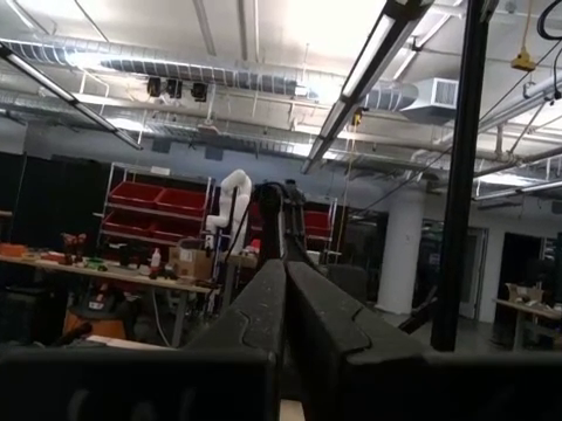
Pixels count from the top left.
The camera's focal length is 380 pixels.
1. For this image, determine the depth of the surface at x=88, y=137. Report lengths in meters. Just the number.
4.90
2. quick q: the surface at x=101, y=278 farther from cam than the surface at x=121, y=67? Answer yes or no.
No.
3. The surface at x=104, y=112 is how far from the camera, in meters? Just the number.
4.69
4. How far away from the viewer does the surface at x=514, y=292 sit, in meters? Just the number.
4.79
